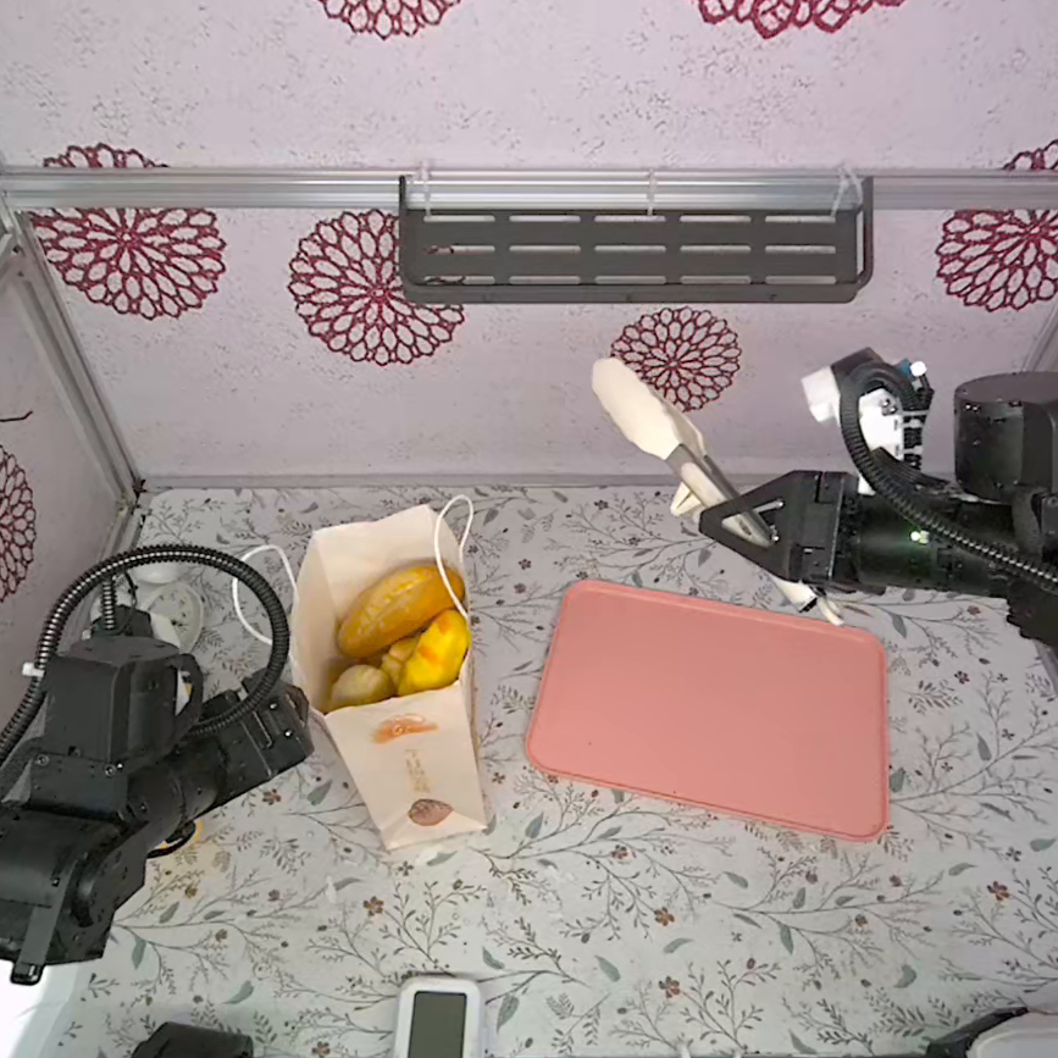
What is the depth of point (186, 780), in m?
0.546
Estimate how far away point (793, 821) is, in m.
0.923
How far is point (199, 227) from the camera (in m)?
0.997
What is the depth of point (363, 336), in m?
1.111
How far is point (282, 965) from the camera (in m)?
0.848
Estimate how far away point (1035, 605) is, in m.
0.441
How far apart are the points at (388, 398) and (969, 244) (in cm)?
70.9
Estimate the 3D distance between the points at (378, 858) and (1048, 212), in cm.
99.4
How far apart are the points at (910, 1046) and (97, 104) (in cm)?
116.7
